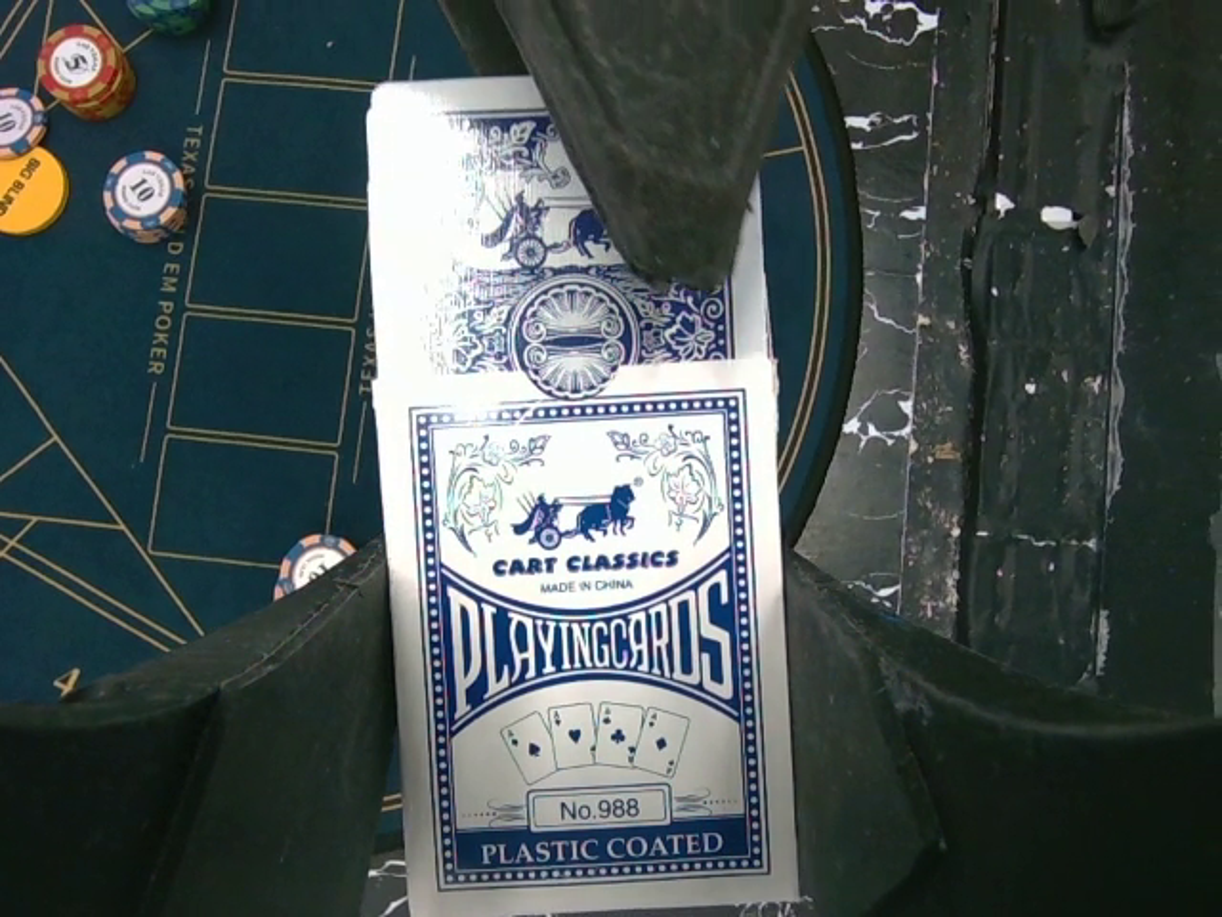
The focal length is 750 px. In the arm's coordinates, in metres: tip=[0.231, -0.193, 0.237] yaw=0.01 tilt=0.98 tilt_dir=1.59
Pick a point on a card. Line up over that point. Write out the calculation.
Card: at (569, 721)
Spot straight below the gripper: (587, 555)
Gap right in the image ≈ -0.001 m
Gap up in the image ≈ -0.026 m
Image right, in the arm's axes = (cos(yaw), sin(yaw)) = (cos(0.01), sin(0.01)) = (1.000, 0.010)
Image up, in the arm's axes = (-sin(yaw), cos(yaw)) = (-0.010, 1.000)
Move = gap right · image right + gap up · image up = -0.001 · (1.000, 0.010) + (-0.026) · (-0.010, 1.000) = (-0.001, -0.026) m
New position = tip + move = (0.231, -0.193) + (-0.001, -0.026) = (0.230, -0.219) m
Distance to move = √((-0.001)² + (-0.026)²) = 0.026 m
Lined up before moving (within 0.02 m)? 0.026 ≥ 0.02, so no
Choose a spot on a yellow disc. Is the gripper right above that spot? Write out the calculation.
Yellow disc: at (31, 180)
Spot straight below the gripper: (587, 555)
Gap right in the image ≈ -0.294 m
Gap up in the image ≈ 0.185 m
Image right, in the arm's axes = (cos(yaw), sin(yaw)) = (cos(0.01), sin(0.01)) = (1.000, 0.010)
Image up, in the arm's axes = (-sin(yaw), cos(yaw)) = (-0.010, 1.000)
Move = gap right · image right + gap up · image up = -0.294 · (1.000, 0.010) + 0.185 · (-0.010, 1.000) = (-0.296, 0.182) m
New position = tip + move = (0.231, -0.193) + (-0.296, 0.182) = (-0.065, -0.011) m
Distance to move = √((-0.296)² + 0.182²) = 0.347 m
Lined up (within 0.02 m)? 0.347 ≥ 0.02, so no
